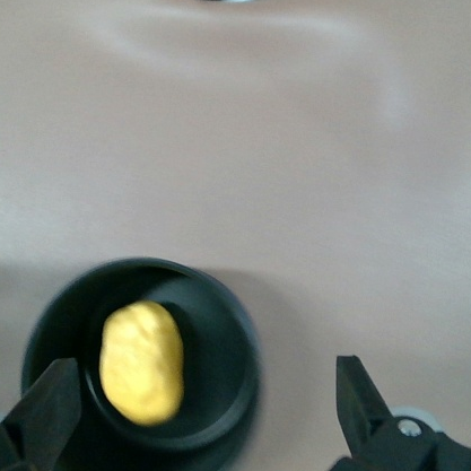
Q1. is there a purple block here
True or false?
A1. false

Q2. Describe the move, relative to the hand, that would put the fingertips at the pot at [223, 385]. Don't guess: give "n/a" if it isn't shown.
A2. 1 millimetre to the right, 114 millimetres down and 188 millimetres forward

